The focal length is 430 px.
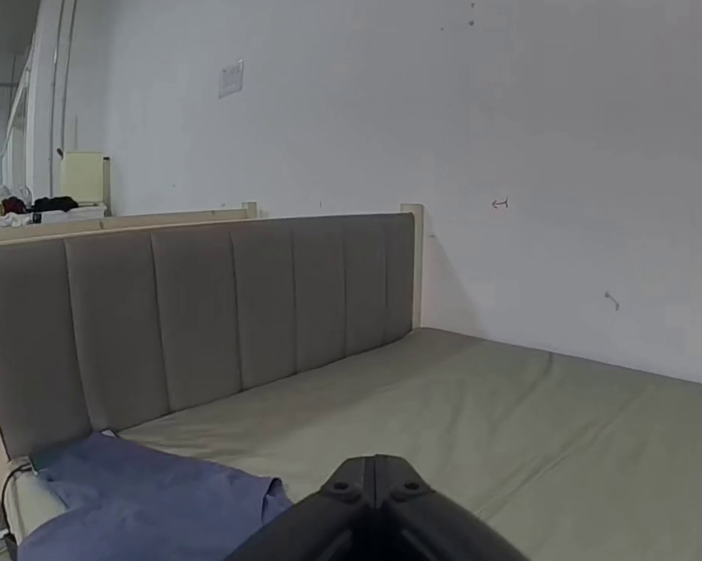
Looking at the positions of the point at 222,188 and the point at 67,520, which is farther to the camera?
the point at 222,188

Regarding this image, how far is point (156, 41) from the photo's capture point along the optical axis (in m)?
2.617

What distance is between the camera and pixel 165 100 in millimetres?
2533

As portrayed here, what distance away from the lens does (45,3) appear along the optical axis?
3039 mm

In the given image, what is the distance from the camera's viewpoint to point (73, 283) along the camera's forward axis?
0.616 m

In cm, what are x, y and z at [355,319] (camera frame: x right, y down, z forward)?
(1.1, 10.2, 111.8)

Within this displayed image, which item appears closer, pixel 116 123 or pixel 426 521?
pixel 426 521

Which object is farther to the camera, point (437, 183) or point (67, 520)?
point (437, 183)

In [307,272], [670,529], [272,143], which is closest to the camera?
[670,529]

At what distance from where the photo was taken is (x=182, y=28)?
7.580ft

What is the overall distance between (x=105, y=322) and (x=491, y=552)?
743 mm

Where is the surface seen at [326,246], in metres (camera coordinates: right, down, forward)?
(-0.059, -0.080, 1.016)

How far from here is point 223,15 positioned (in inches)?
77.76

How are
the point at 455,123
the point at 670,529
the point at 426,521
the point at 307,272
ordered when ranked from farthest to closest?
the point at 455,123 > the point at 307,272 > the point at 670,529 > the point at 426,521

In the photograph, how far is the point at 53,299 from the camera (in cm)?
59.4

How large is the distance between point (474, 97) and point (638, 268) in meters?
0.650

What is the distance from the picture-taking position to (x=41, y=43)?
10.335 feet

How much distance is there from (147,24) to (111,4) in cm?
150.1

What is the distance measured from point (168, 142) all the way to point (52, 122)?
2.067 meters

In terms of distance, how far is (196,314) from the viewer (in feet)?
2.592

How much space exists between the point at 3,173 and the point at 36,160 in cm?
256.5

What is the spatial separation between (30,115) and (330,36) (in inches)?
144.39

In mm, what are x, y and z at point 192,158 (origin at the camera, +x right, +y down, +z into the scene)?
(-908, -693, 2317)
